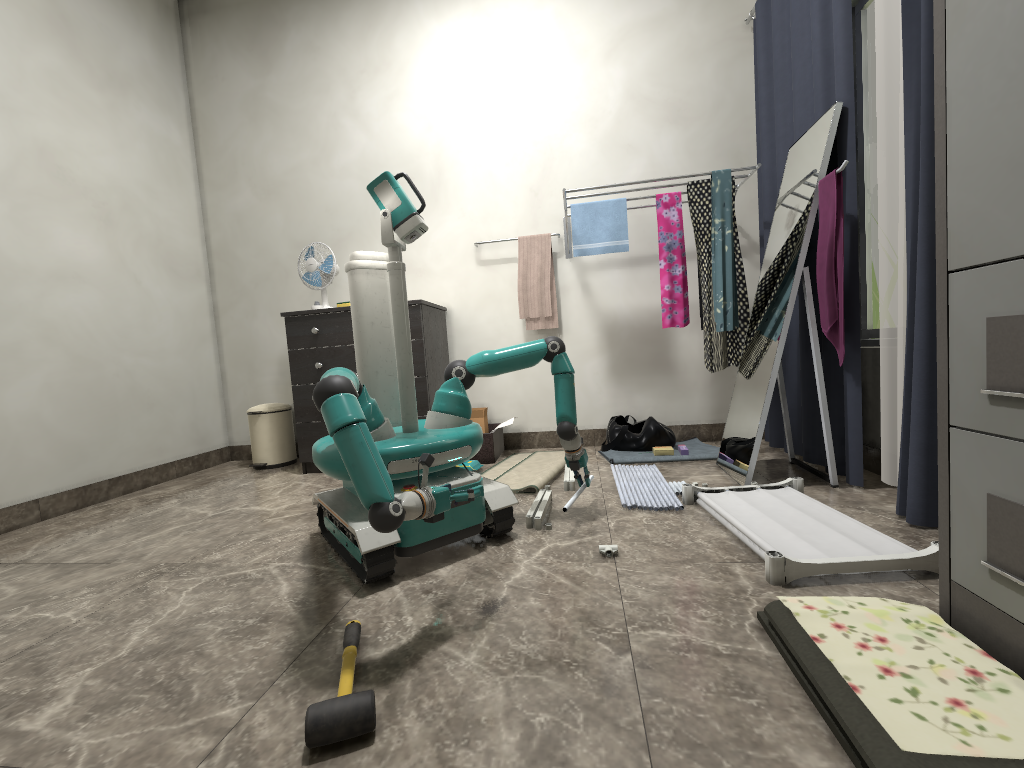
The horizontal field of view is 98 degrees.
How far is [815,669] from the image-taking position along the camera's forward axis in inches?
27.47

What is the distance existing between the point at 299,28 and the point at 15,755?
3483 millimetres

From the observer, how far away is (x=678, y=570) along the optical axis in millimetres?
1132

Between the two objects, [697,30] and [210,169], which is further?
[210,169]

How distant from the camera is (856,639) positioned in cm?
75.3

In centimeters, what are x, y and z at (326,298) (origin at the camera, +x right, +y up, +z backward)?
(-107.4, 49.5, -255.6)

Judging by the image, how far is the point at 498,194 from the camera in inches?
103.40

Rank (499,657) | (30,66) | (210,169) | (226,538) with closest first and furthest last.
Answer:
(499,657)
(226,538)
(30,66)
(210,169)

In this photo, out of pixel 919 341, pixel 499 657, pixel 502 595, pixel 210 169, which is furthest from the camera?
pixel 210 169

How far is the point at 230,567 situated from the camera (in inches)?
52.87

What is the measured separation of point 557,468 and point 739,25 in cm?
255.0

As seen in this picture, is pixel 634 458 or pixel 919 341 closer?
pixel 919 341

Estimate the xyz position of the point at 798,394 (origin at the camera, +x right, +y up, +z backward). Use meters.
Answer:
(1.340, -0.049, -2.065)

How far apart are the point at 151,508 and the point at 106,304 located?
1.109 m

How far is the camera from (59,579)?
134.6 centimetres

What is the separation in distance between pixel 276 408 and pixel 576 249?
1991mm

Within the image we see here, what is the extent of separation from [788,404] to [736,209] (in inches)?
43.98

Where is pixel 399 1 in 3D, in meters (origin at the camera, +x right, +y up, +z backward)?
(-0.669, 2.274, -2.626)

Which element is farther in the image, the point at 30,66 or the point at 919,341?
the point at 30,66

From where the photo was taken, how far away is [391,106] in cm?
268.0

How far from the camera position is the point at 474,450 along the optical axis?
1420 millimetres

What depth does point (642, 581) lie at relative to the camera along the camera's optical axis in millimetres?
1092

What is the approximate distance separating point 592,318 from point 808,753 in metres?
2.182
